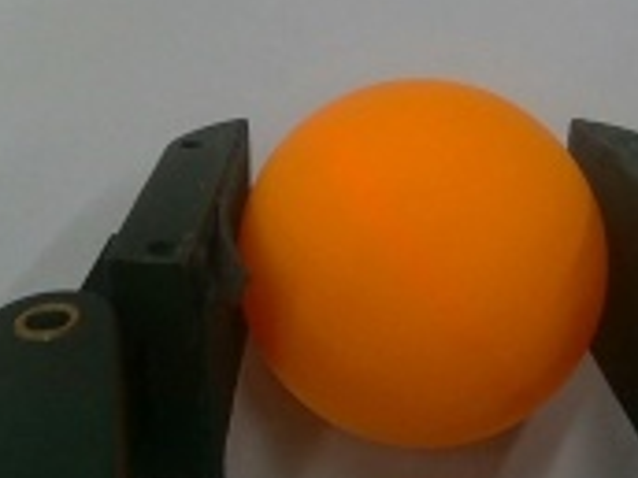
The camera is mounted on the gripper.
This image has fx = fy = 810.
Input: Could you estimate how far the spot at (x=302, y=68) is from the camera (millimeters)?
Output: 128
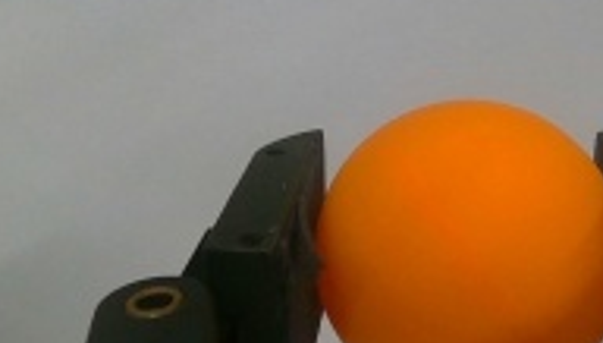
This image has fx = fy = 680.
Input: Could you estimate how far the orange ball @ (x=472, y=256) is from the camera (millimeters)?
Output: 80
